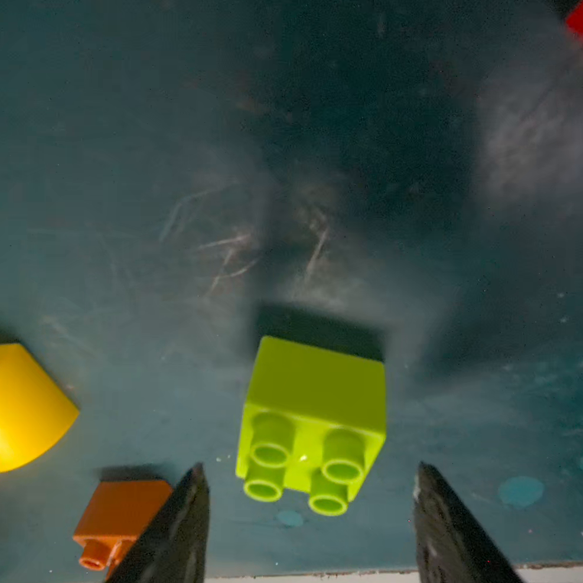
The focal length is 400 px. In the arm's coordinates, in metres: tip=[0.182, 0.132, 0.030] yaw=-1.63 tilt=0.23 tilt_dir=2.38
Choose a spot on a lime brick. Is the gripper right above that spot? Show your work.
Lime brick: pixel (313, 410)
Where the gripper would land: (303, 490)
Offset right in the image ~ 0.002 m
Offset up in the image ~ 0.024 m
Image right, in the arm's axes = (cos(yaw), sin(yaw)) = (cos(-1.63), sin(-1.63)) = (-0.059, -0.998)
Image up, in the arm's axes = (-sin(yaw), cos(yaw)) = (0.998, -0.059)
Move = offset right * image right + offset up * image up = 0.002 * (-0.059, -0.998) + 0.024 * (0.998, -0.059) = (0.024, -0.003) m
Goal = tip + move = (0.182, 0.132) + (0.024, -0.003) = (0.206, 0.129) m
Distance to move = sqrt(0.024**2 + (-0.003)**2) = 0.024 m
Lined up (within 0.02 m)? 0.024 >= 0.02, so no
